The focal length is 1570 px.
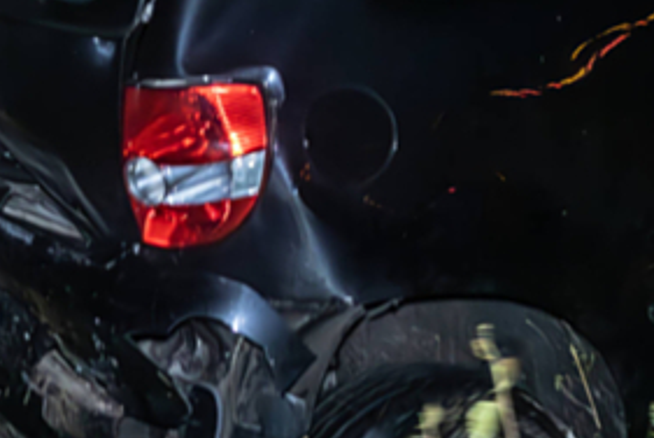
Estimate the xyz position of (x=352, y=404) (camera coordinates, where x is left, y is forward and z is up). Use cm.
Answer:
(-4, 256, -30)

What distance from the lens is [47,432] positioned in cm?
261

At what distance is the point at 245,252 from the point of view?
2.41m

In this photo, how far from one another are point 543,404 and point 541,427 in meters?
0.14

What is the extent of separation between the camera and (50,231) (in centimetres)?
255

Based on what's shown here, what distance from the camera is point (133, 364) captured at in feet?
8.06

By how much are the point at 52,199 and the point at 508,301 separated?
778 mm

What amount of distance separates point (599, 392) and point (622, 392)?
5 centimetres

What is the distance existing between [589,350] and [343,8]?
787 mm

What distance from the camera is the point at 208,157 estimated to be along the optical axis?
2385mm

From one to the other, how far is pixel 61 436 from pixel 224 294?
1.35 ft

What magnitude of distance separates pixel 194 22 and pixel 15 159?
17.0 inches

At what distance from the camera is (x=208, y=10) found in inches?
93.5

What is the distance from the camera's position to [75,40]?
2453mm

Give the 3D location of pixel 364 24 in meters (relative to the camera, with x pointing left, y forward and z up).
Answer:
(-0.06, 2.44, 0.30)

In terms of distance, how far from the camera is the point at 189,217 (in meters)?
2.41

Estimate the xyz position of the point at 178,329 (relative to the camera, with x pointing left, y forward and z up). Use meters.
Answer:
(0.23, 2.44, -0.17)

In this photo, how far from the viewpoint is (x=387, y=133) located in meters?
2.46
